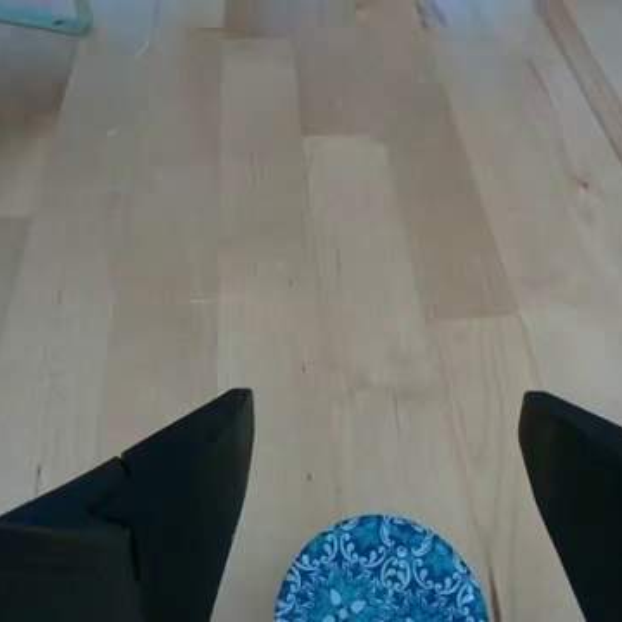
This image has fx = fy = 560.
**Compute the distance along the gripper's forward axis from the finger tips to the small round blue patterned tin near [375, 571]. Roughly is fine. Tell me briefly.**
Estimated 35 millimetres.

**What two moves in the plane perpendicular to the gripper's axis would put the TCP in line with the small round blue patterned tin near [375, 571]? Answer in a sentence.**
Shift 2 millimetres right and 73 millimetres down.

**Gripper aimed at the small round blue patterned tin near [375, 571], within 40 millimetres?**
Nope

